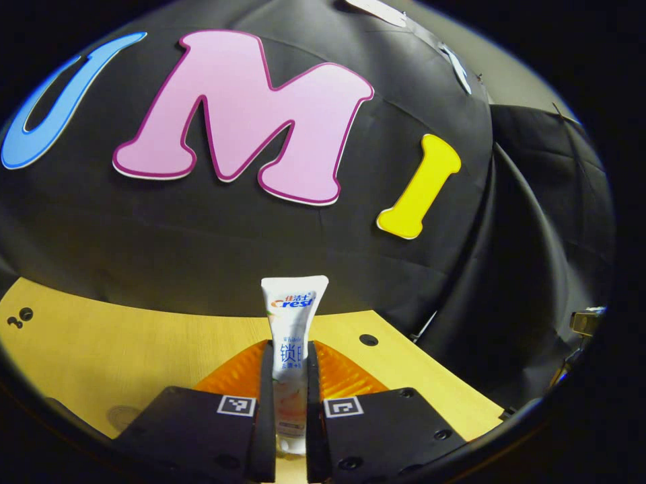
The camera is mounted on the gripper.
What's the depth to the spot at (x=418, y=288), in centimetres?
67.7 cm.
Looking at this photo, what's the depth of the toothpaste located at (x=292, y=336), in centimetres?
12.1 cm.
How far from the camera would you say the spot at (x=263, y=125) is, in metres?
0.263 m.
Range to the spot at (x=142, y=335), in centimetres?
27.0 cm.
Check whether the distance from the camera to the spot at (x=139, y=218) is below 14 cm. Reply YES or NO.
NO.
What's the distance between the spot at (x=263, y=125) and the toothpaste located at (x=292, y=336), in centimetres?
30.3 cm.
